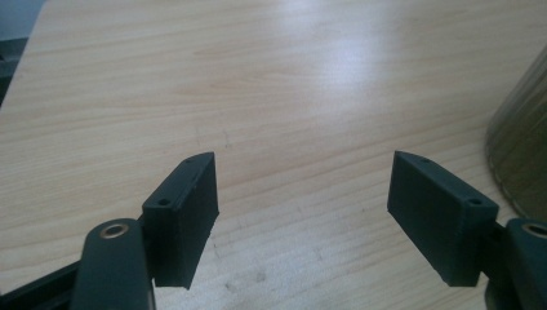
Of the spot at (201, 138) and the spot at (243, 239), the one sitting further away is the spot at (201, 138).
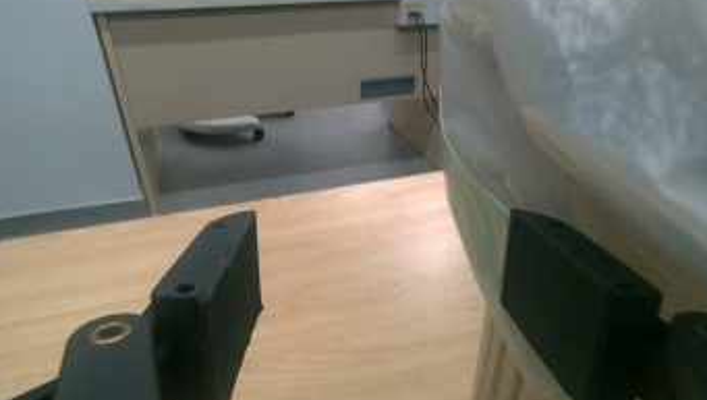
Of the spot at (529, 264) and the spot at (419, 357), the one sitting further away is the spot at (419, 357).
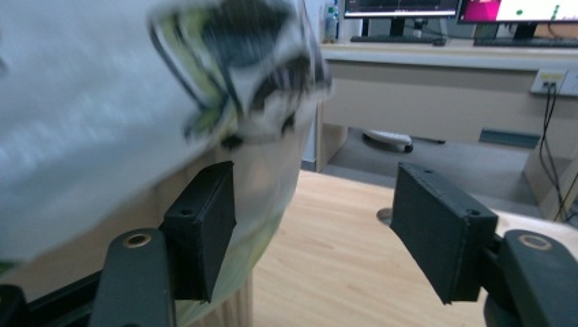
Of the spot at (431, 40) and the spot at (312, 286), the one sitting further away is the spot at (431, 40).
